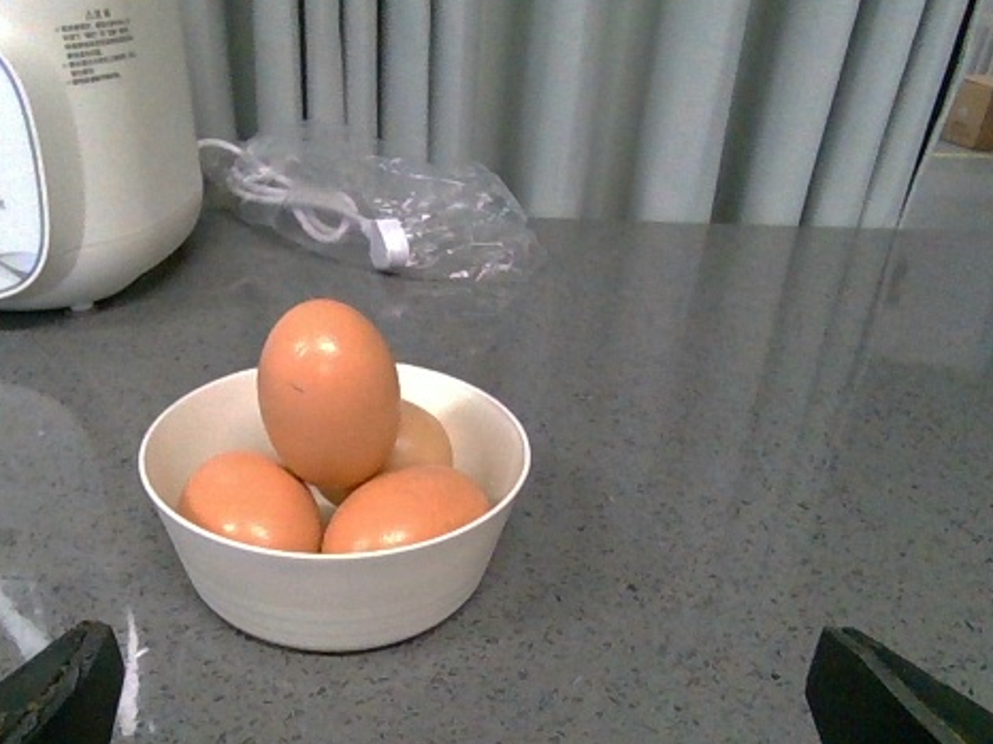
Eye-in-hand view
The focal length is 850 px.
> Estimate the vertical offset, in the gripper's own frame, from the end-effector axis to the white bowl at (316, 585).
Move 6.9 cm down.
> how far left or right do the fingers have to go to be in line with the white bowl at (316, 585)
That's 2.5 cm left.
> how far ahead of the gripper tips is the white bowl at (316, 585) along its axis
That'd be 9.9 cm.
